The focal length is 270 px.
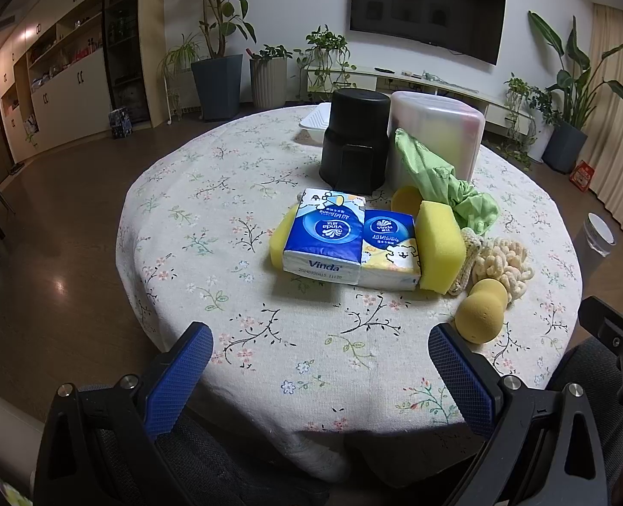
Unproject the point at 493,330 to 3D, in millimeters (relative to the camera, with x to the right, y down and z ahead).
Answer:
(129, 56, 151)

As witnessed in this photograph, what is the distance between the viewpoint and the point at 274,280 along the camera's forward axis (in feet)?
0.703

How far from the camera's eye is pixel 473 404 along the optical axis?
0.208ft

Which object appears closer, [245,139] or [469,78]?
[245,139]

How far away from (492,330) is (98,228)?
1477 mm

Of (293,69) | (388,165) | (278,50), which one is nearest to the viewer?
(388,165)

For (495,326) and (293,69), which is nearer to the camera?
(495,326)

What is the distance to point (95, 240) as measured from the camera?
0.949 meters

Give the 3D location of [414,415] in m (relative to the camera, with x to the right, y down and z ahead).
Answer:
(0.063, 0.102, 0.134)

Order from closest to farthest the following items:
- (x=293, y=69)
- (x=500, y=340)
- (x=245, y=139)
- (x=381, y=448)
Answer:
(x=381, y=448) → (x=500, y=340) → (x=245, y=139) → (x=293, y=69)

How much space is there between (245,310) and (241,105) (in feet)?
7.760

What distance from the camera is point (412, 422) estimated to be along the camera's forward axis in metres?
0.131

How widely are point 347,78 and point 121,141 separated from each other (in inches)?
78.44

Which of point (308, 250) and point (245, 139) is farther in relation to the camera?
point (245, 139)

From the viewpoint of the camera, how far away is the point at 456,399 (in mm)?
76

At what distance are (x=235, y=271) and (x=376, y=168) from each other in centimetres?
19.8

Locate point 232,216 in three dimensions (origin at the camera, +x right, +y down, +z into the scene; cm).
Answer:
(-8.4, -3.9, 27.2)

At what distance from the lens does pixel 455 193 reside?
22.0 centimetres

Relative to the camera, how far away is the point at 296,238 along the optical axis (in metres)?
0.178

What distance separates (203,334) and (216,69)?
81.38 inches

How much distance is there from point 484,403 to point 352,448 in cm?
12.6

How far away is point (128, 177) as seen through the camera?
1.317 m

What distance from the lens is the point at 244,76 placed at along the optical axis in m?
1.828
